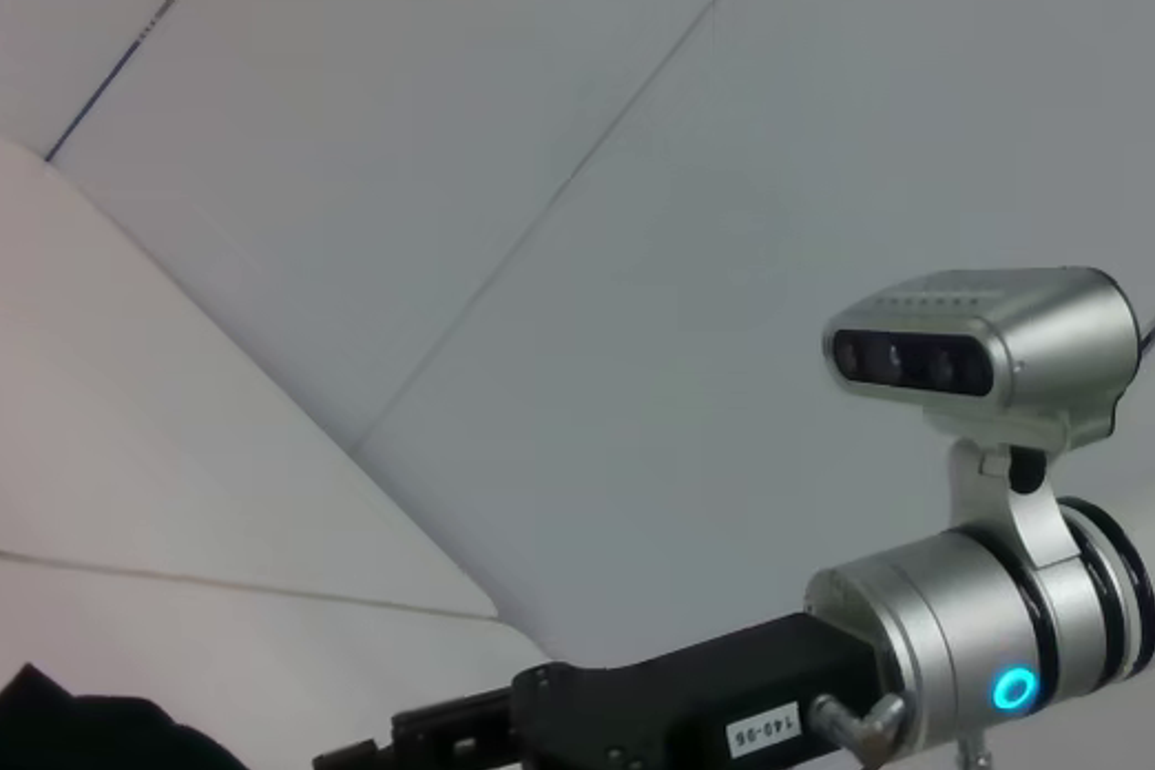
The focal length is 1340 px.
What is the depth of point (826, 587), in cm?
43.7
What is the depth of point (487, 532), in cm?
96.0
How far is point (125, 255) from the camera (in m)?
1.027
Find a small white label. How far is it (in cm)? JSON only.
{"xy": [771, 726], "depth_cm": 39.3}
